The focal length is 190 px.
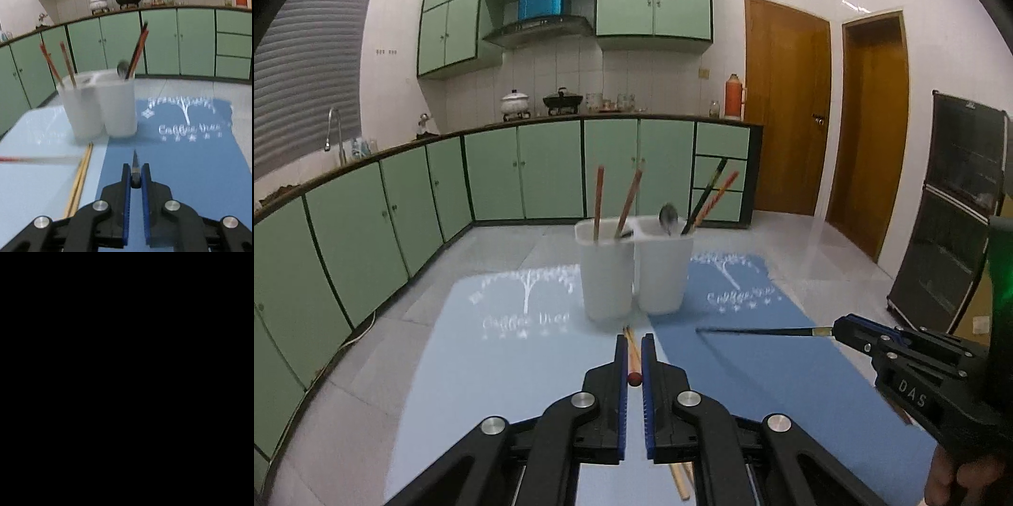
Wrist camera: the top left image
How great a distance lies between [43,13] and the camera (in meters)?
2.097

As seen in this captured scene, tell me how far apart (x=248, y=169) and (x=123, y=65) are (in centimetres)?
30.2

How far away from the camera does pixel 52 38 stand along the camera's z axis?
1.817m

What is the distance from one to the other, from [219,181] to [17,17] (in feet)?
8.532

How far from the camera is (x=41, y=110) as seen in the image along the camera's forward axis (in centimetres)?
55.1

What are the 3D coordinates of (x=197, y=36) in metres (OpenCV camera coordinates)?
(0.671, -0.852, 1.542)

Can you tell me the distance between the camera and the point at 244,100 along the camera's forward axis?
1381 mm

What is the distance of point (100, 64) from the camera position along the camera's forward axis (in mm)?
2120

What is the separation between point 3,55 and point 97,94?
1465 millimetres

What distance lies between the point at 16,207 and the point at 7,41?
1.576 metres

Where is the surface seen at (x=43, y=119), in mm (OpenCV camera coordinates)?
(-236, -19, 499)

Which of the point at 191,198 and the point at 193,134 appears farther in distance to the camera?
the point at 193,134

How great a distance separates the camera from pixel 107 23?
178.8cm

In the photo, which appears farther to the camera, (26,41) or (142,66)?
(142,66)

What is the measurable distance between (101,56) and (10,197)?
200.2cm

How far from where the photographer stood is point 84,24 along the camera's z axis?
6.136 feet

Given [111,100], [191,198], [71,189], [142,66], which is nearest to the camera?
[191,198]

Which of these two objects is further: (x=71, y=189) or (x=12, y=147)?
(x=12, y=147)

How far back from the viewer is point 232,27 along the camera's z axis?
1350 millimetres

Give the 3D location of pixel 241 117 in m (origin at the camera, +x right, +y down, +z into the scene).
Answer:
(0.849, -0.061, 1.194)

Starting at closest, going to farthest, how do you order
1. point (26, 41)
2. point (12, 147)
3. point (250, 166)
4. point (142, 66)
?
point (12, 147) → point (250, 166) → point (26, 41) → point (142, 66)

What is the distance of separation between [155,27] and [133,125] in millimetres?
1611

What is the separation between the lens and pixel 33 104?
1.679 meters
